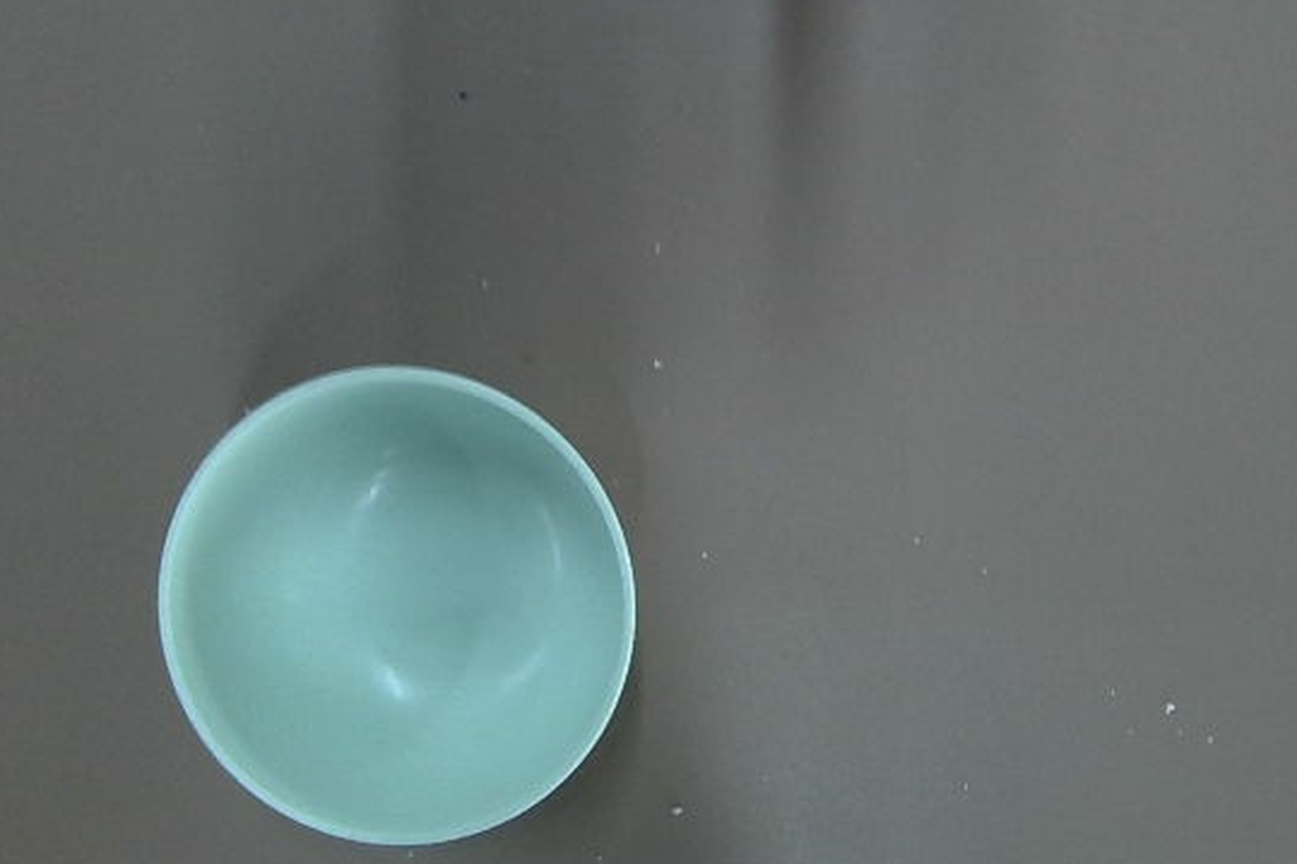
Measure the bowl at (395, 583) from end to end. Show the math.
Real size: about 13.6 cm
Edges: (397, 367), (397, 843)
Size in the image = 843 - 367 = 476 px
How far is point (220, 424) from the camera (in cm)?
36.7
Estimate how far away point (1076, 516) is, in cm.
36.4
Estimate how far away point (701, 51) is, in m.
0.35
